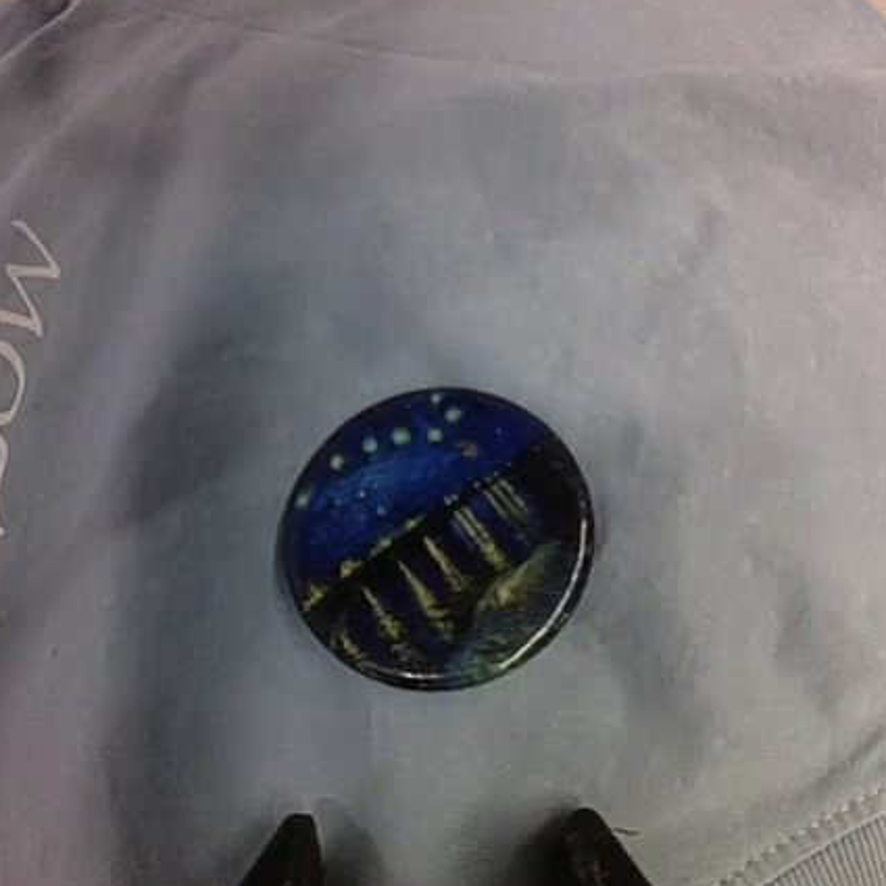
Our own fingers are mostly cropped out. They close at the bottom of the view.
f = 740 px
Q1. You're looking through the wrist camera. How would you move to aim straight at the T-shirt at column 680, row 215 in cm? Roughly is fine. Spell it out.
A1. four centimetres right, eight centimetres up

